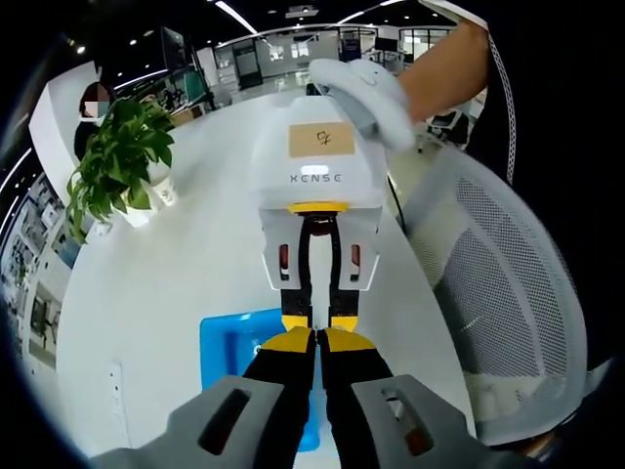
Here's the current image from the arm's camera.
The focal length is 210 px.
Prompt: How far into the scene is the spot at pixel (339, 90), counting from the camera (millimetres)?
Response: 76 millimetres

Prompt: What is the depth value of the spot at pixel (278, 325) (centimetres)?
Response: 23.9 centimetres

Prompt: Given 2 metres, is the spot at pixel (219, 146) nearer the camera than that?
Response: yep

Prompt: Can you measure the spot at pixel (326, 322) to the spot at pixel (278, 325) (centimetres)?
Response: 6.2 centimetres

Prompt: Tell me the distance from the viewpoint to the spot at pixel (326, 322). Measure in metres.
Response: 0.253 metres

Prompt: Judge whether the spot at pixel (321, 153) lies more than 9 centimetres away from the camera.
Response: nope

